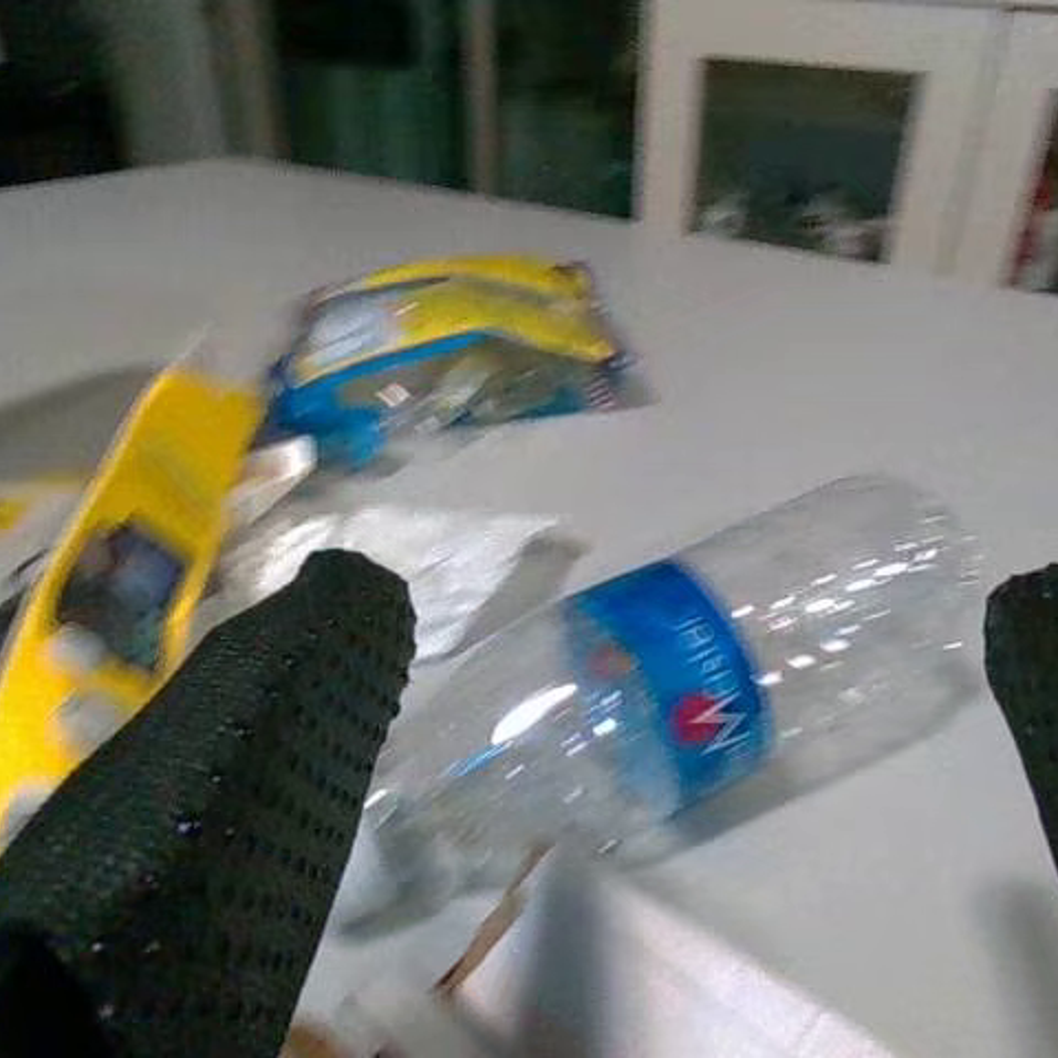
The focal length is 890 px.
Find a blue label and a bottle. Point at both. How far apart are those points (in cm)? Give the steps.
Blue label: at (666, 638), depth ~ 17.6 cm
Bottle: at (783, 644), depth ~ 18.4 cm
Offset across the image ~ 2.4 cm
Depth offset = 18.4 - 17.6 = 0.8 cm
Total distance = sqrt(offset across the image**2 + depth offset**2) = sqrt(2.4**2 + 0.8**2) = 2.5 cm
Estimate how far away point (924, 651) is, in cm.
20.6
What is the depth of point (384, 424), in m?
0.331
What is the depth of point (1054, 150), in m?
0.902
